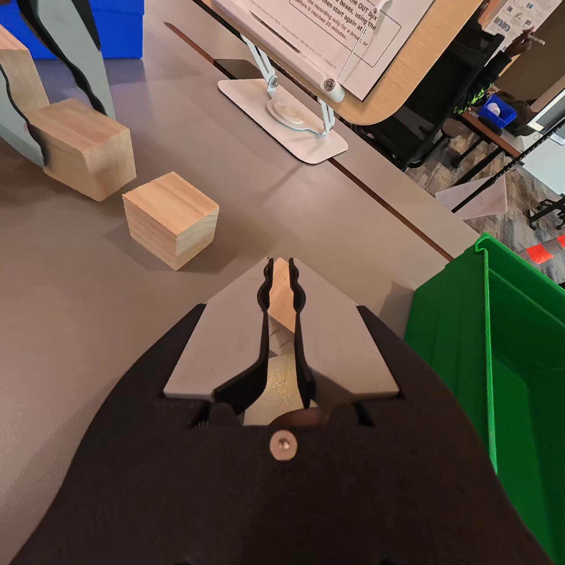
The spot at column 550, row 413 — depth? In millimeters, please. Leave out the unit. 269
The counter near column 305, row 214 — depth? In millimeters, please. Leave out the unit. 322
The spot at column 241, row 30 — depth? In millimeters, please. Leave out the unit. 303
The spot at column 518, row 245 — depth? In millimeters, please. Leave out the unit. 2668
